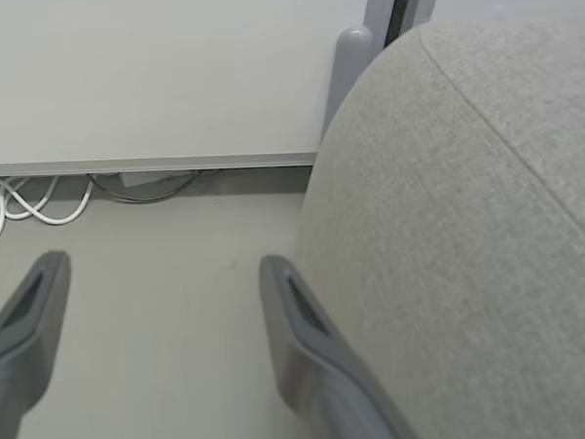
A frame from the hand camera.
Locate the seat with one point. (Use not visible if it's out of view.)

(571, 237)

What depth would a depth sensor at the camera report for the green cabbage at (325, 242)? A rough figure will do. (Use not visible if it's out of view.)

not visible

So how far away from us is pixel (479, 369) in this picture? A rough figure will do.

I'd say 0.16 m.

